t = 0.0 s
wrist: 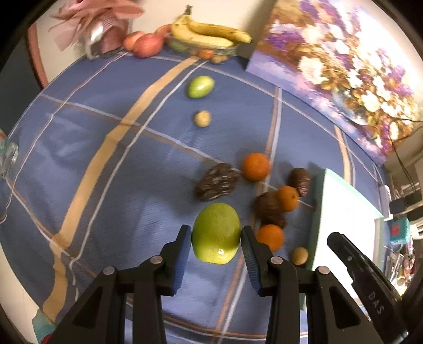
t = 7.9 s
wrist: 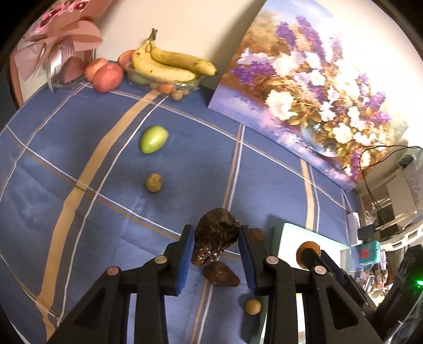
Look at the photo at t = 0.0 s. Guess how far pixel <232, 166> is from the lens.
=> 22.3 centimeters
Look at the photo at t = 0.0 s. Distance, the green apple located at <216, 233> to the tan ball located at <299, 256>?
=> 14.3 centimeters
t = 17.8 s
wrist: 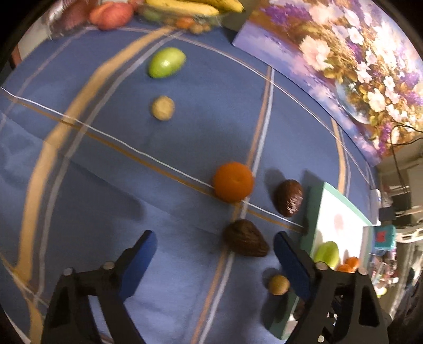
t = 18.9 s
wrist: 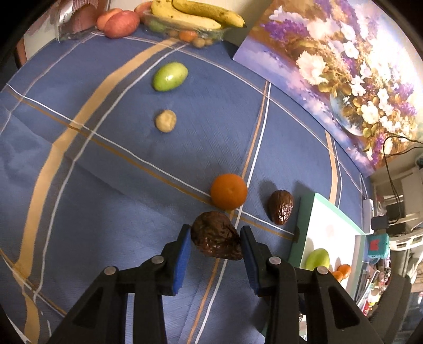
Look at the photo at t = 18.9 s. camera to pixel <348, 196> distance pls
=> 30.0 centimeters
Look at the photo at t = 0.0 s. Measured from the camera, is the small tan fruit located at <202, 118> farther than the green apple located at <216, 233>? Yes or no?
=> yes
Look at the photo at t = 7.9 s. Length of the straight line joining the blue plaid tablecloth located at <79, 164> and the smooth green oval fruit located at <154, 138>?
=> 13.4 centimeters
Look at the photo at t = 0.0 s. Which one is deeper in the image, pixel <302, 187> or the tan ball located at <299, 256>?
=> pixel <302, 187>
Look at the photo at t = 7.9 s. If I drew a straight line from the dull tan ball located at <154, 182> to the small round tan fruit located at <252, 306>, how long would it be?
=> 23.0 centimeters
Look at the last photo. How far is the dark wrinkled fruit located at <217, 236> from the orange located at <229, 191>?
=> 5.5 centimeters
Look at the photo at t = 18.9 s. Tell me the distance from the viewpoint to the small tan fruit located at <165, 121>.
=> 16.0 centimeters
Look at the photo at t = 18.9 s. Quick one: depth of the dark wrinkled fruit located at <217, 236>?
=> 11.1 centimeters
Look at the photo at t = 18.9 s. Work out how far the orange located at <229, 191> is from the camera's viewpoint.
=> 15.5 centimeters
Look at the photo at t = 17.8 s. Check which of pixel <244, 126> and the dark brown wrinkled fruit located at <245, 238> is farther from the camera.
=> pixel <244, 126>
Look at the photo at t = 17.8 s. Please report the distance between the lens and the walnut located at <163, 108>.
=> 14.2 centimeters
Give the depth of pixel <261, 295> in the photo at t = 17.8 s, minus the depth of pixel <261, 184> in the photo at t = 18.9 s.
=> -5.0 centimeters
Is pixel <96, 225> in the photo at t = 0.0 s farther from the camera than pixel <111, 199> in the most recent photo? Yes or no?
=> yes
